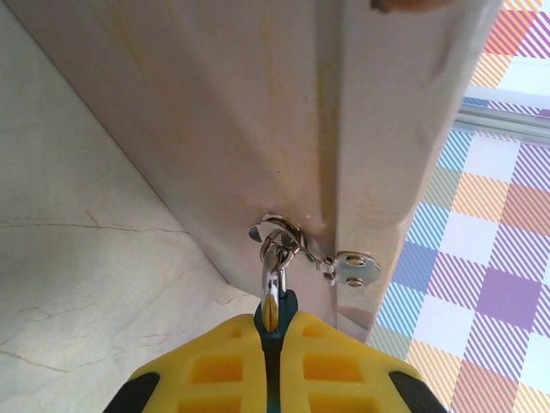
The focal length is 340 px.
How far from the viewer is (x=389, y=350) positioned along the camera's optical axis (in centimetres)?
63.8

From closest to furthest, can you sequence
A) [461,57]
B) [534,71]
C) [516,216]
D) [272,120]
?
[461,57] → [272,120] → [534,71] → [516,216]

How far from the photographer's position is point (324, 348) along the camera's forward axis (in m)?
0.072

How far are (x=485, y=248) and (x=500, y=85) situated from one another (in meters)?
0.306

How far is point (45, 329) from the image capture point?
0.099 m

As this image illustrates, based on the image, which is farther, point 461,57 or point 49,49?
point 49,49

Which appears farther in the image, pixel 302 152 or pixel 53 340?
pixel 53 340

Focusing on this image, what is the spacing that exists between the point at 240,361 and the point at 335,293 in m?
0.066

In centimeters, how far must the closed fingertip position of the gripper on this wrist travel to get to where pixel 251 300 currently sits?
16.4

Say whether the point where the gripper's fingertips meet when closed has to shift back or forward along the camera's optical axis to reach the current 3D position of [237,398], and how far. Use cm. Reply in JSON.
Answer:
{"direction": "back", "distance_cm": 3.6}

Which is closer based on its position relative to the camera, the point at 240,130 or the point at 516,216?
the point at 240,130

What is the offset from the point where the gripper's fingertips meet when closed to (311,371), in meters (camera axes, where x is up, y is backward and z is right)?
(0.001, 0.023, 0.008)

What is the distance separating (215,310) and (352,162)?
160 mm

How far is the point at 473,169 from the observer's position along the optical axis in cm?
69.5

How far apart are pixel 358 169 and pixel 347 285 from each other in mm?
54

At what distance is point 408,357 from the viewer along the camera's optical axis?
62.6cm

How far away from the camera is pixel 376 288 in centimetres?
10.8

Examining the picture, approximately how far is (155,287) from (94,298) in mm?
30

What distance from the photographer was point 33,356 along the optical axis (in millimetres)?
98

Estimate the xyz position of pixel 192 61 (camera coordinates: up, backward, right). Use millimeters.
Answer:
(27, -63, -15)

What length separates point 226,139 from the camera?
7.8 cm

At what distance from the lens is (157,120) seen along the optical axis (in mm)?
83

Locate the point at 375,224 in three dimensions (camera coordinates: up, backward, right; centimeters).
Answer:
(-0.4, -7.8, 2.5)

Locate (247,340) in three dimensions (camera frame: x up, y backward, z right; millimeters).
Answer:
(-30, -75, -5)

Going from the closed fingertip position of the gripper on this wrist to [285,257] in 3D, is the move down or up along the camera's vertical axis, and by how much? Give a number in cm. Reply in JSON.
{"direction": "up", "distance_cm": 2.1}

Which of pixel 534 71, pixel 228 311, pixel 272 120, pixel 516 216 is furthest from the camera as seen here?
pixel 516 216

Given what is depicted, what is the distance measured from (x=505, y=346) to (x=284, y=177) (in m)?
0.705
